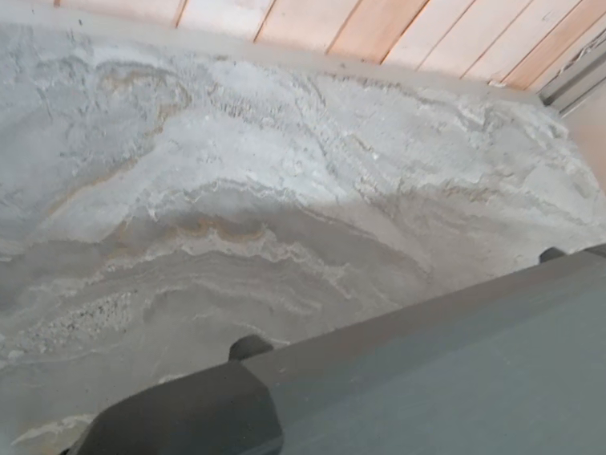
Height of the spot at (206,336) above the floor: 0.000 meters.
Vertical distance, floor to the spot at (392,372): 0.103 meters.
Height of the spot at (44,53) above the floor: 0.000 meters.
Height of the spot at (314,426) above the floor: 0.102 meters.
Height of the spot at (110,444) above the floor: 0.097 meters.
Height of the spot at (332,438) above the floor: 0.102 meters.
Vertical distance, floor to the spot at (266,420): 0.103 meters.
